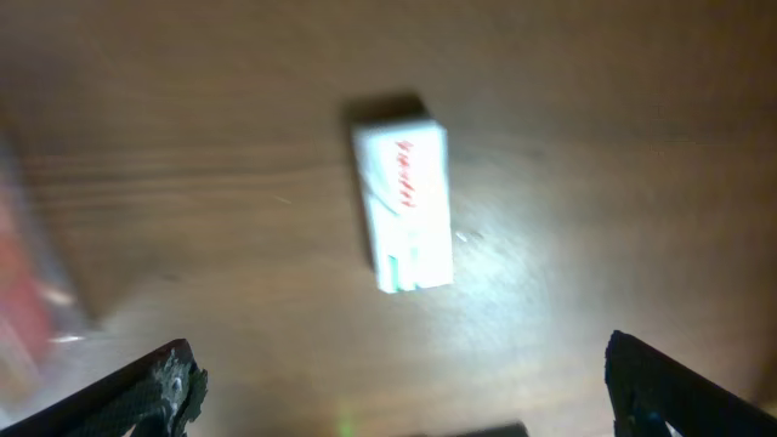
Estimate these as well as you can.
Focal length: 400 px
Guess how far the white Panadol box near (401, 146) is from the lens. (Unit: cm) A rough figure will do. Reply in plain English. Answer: The white Panadol box near (401, 146) sits 24 cm from the camera.
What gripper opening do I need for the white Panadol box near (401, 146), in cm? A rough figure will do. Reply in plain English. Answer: The breadth of the white Panadol box near (401, 146) is about 6 cm.
